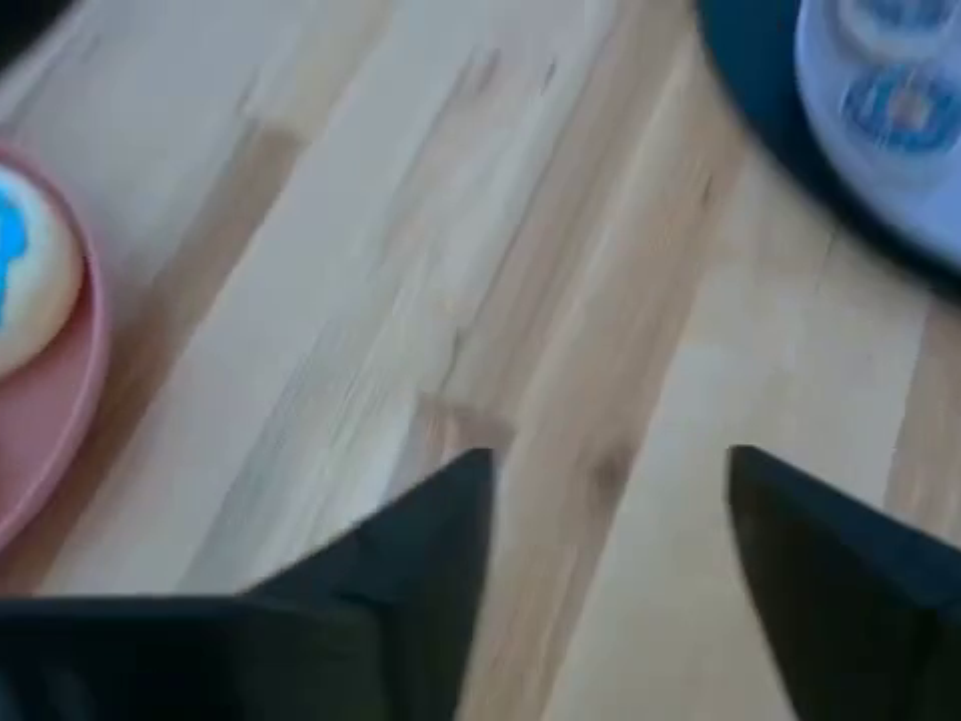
Prompt: If the hand sits mid-frame, which side of it, right or left, has less room to spare because of the white-iced donut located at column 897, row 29?
Response: right

Prompt: If the image is split into two equal columns numbered 0 and 1 from the left, which holds the white-iced donut, column 1 or column 0?
Response: column 1

